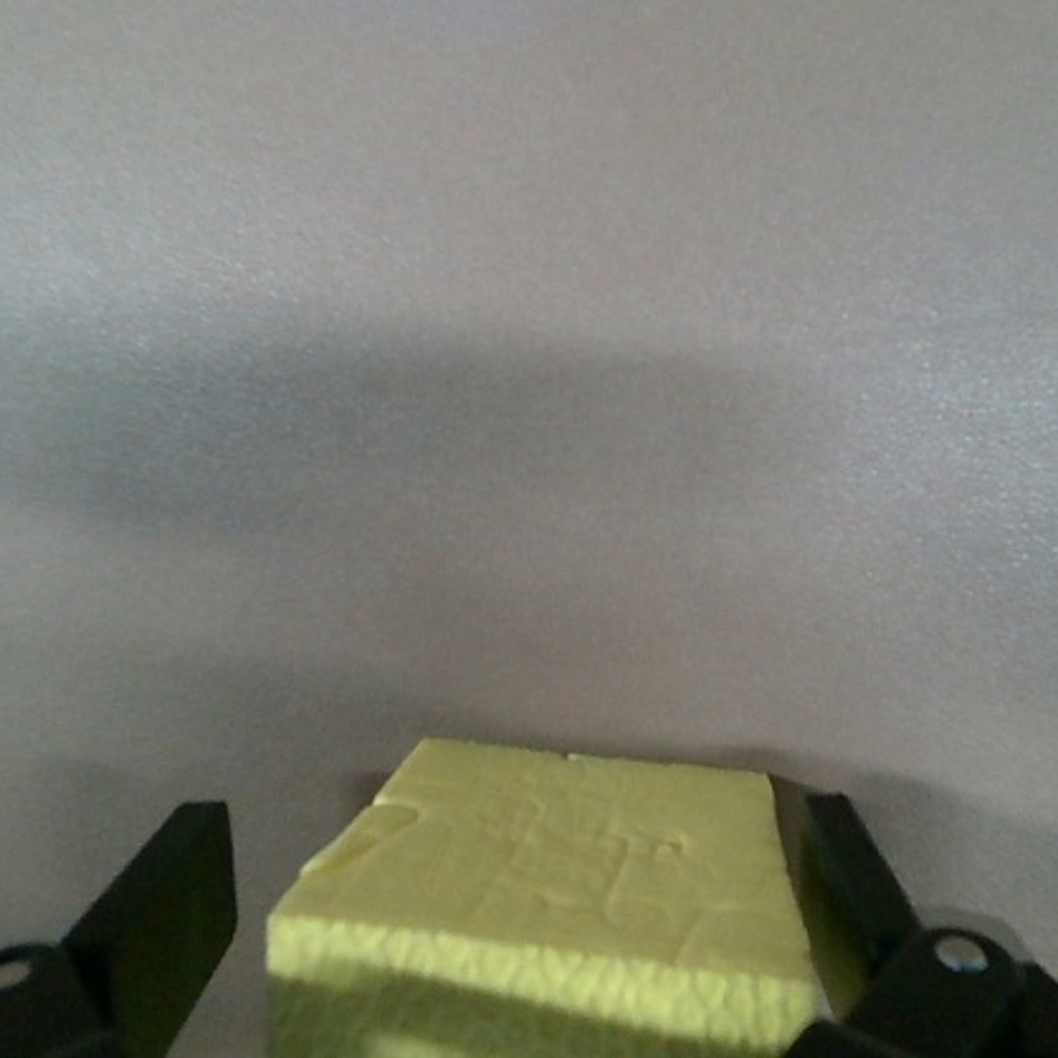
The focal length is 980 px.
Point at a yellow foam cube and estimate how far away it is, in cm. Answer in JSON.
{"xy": [530, 904], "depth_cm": 11.5}
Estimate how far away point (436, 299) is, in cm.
16.8
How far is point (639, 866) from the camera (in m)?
0.127
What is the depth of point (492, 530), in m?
0.168
